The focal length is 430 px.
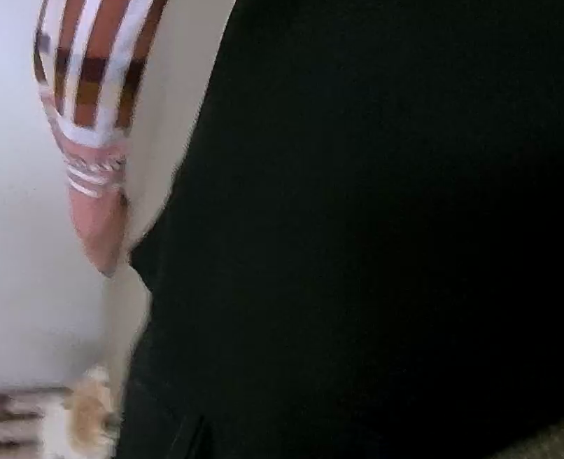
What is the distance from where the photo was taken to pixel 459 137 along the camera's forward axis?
0.091 m

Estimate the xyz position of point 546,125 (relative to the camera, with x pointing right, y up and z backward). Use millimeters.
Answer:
(53, 24, -74)

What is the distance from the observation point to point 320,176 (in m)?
0.133

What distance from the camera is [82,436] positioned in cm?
79.7

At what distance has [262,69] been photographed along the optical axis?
162 mm

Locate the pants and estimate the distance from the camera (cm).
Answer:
(499, 154), 8.3 cm

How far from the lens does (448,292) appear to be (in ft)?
0.305

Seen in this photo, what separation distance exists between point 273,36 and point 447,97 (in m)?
0.085

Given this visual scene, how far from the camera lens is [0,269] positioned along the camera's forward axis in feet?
2.601

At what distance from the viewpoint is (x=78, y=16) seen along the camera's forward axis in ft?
1.288

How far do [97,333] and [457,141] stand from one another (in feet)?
3.773

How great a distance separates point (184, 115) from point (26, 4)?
428 millimetres

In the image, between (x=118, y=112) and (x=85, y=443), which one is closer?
(x=118, y=112)

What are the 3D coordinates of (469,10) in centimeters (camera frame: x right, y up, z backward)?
(4.4, 5.6, -8.8)

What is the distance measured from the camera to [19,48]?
52.3cm

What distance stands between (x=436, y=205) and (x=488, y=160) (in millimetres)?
17

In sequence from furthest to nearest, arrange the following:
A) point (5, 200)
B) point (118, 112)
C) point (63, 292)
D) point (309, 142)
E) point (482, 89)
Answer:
1. point (63, 292)
2. point (5, 200)
3. point (118, 112)
4. point (309, 142)
5. point (482, 89)

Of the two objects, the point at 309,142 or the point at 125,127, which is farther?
the point at 125,127
